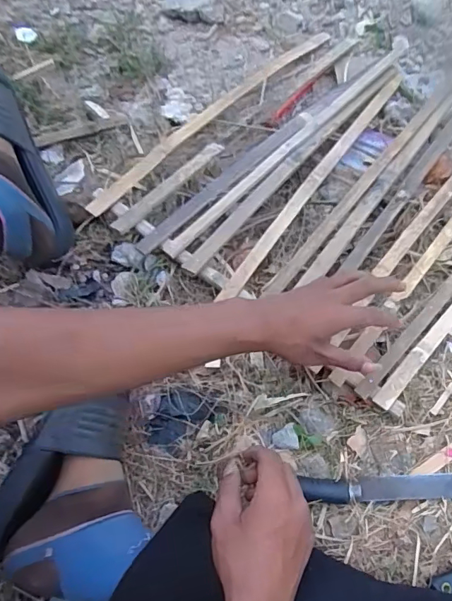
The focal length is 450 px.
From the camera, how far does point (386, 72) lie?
788mm

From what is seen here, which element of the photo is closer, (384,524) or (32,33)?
(384,524)

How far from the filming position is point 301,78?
832 mm

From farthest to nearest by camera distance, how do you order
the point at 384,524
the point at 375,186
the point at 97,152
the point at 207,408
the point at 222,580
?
the point at 97,152, the point at 375,186, the point at 207,408, the point at 384,524, the point at 222,580

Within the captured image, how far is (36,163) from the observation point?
0.742 m

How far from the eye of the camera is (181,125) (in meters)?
0.789

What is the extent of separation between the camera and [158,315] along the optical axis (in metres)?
0.415

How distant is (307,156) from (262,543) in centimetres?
55.8

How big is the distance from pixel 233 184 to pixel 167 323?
0.341 meters

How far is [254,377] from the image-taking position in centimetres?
56.3

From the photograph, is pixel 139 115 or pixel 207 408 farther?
pixel 139 115

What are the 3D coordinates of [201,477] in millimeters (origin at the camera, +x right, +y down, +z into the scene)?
(-26, 206, 511)

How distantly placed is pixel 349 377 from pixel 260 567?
26.4 centimetres

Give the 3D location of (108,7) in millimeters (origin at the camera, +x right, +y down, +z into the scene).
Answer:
(-159, -451, 990)

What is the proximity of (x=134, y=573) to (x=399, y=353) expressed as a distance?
1.207 feet

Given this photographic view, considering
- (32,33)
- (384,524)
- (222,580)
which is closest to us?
(222,580)

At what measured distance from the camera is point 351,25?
882mm

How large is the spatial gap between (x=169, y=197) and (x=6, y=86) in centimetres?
20.7

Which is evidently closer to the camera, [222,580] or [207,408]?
[222,580]

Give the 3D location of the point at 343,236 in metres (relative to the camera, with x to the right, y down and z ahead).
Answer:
(0.161, -0.075, 0.616)

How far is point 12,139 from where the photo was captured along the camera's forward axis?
709 millimetres

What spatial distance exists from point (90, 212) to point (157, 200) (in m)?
0.091

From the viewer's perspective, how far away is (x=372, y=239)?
0.611 m
